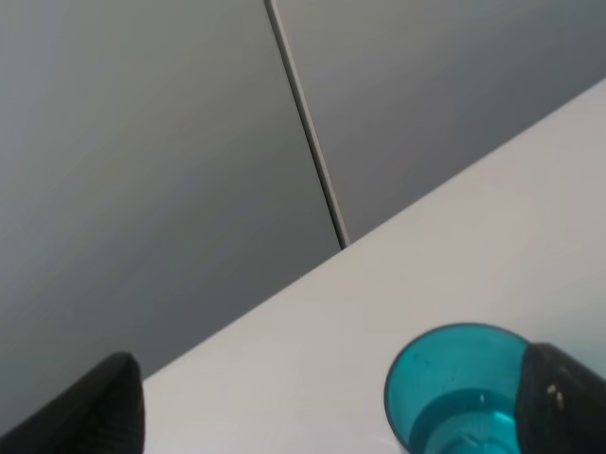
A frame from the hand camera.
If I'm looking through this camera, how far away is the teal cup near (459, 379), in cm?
28.2 cm.
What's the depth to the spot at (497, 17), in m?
0.533 m.
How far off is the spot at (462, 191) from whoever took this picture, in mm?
439 mm.
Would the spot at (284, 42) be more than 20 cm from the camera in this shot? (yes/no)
Yes.
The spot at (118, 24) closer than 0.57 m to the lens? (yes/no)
Yes.
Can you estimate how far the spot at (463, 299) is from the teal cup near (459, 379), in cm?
9.0 cm.
